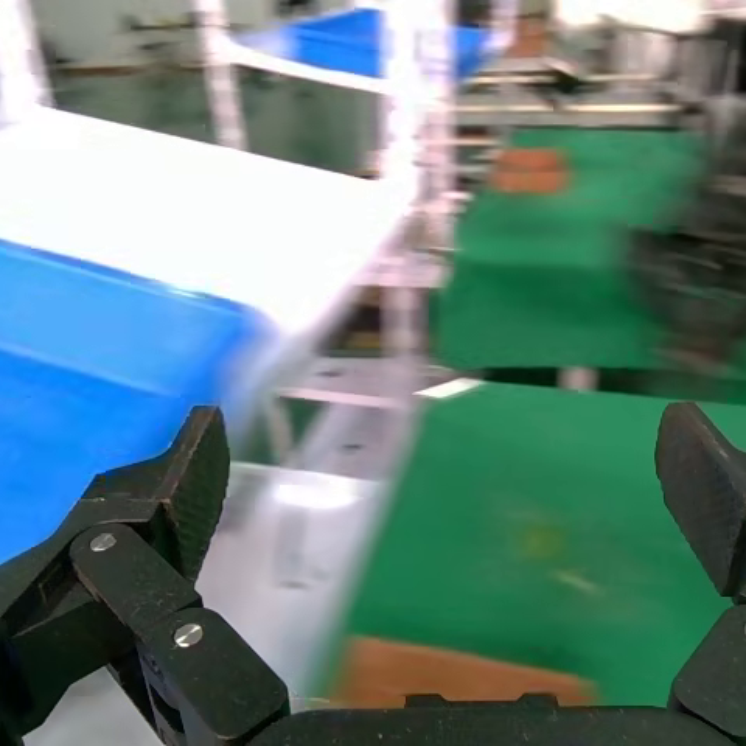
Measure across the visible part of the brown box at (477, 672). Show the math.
Real size ≈ 17.2 cm
Edges: (341, 672), (557, 672)
Size in the image = 557 - 341 = 216 px
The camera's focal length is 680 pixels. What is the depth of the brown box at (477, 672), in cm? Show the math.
Distance from the camera = focal length · real size / size in the image = 680 · 17.2 / 216 = 54.1 cm
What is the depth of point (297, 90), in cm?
594.8
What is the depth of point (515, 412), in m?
0.872
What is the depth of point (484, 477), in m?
0.767
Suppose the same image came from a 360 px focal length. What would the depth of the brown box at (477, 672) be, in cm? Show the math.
Distance from the camera = focal length · real size / size in the image = 360 · 17.2 / 216 = 28.7 cm
